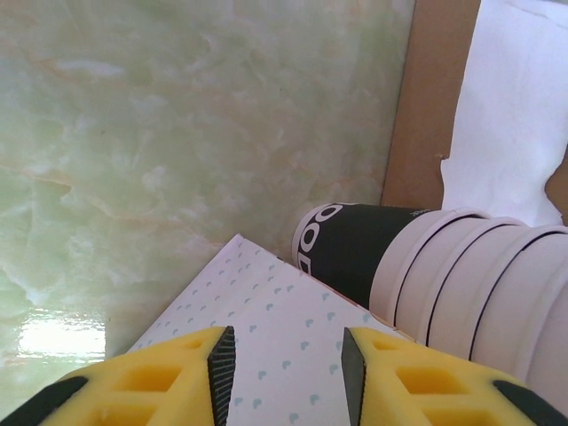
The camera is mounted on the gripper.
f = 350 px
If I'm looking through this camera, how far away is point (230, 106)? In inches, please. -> It's roughly 8.3 in from the lens.
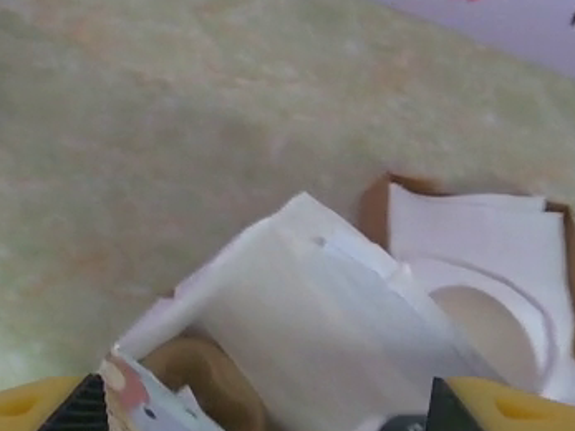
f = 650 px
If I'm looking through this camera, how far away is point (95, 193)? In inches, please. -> It's roughly 21.9 in from the lens.
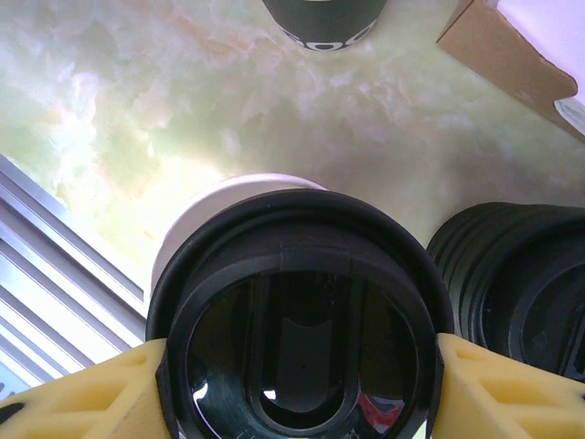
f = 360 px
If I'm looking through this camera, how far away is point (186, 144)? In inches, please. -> It's roughly 9.1 in from the lens.
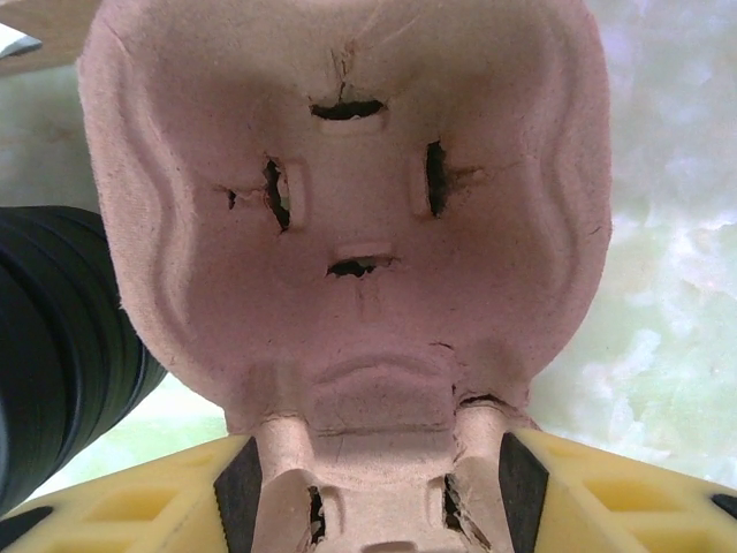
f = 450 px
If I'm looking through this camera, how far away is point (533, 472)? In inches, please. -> It's roughly 3.0 in from the lens.
